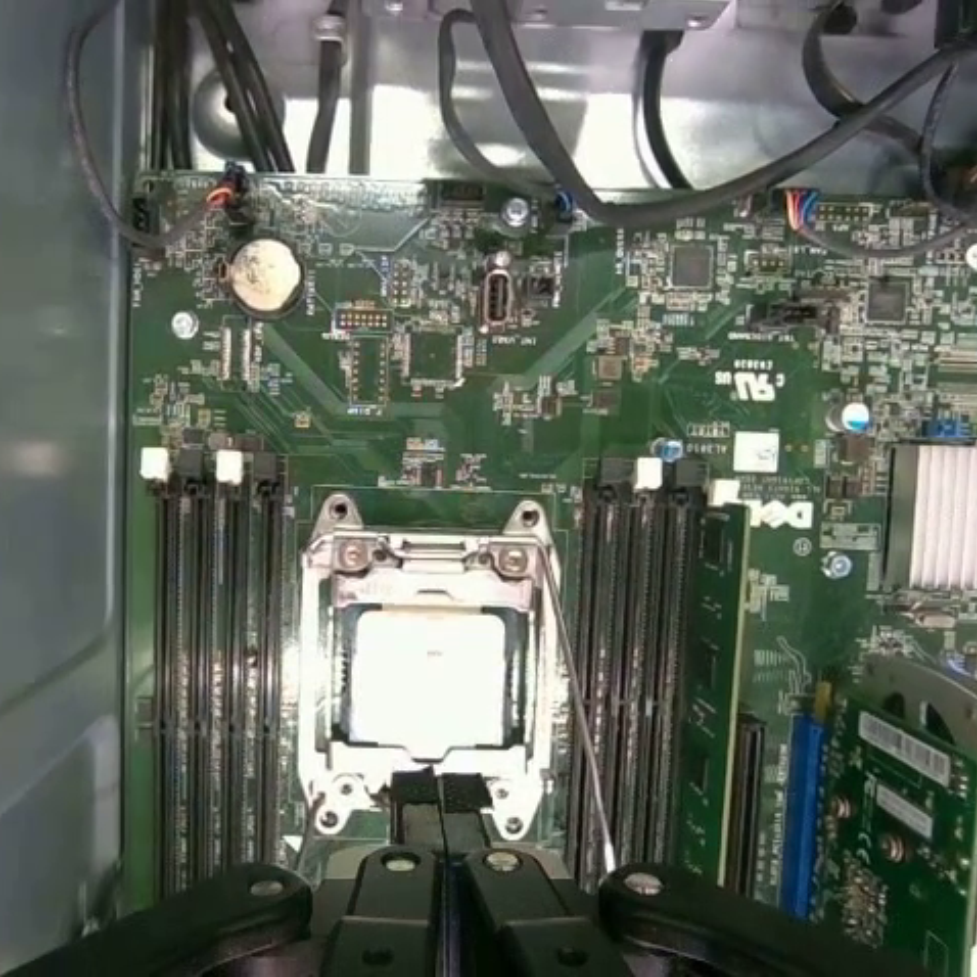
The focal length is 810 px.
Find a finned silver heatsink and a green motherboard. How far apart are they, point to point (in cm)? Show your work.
Finned silver heatsink: at (969, 505), depth ≈ 23.0 cm
Green motherboard: at (409, 354), depth ≈ 23.8 cm
Difference in the image plane ≈ 16.7 cm
Depth difference = 23.8 - 23.0 = 0.8 cm
Distance = √(difference in the image plane² + depth difference²) = √(16.7² + 0.8²) = 16.7 cm
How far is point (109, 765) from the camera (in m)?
0.243
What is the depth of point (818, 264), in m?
0.236
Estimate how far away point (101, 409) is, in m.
0.226
